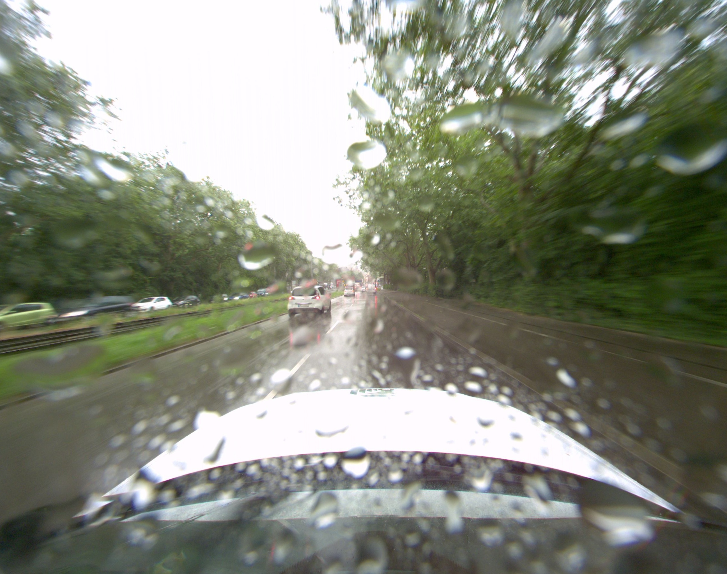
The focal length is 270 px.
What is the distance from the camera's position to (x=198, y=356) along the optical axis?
8123mm

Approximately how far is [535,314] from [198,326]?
11893 mm

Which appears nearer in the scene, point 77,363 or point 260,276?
point 77,363

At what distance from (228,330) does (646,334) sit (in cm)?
1190

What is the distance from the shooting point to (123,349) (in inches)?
228

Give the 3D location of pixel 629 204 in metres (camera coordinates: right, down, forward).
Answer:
(6.07, -1.85, 6.33)

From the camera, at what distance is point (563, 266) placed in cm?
1142

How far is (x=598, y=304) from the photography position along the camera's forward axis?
25.1 ft

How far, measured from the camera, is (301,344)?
13151 millimetres

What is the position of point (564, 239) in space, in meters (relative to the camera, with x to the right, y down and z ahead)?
(6.14, -1.41, 8.51)

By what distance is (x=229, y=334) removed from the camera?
9.35 meters

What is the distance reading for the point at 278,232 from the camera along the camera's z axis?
230 feet

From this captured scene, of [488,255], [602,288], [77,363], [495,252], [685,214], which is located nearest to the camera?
[77,363]

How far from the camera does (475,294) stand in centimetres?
2118

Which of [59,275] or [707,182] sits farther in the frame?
[59,275]

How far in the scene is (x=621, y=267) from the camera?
24.6ft

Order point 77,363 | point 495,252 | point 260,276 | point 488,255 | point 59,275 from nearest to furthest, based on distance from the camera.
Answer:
point 77,363
point 495,252
point 488,255
point 59,275
point 260,276

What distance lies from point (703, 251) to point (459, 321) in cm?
615

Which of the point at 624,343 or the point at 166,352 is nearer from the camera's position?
the point at 624,343

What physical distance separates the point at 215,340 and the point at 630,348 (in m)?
10.5

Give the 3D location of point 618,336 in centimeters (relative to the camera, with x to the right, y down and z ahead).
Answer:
(578, 117, 630)

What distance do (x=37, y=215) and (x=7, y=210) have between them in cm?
379

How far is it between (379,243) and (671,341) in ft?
108
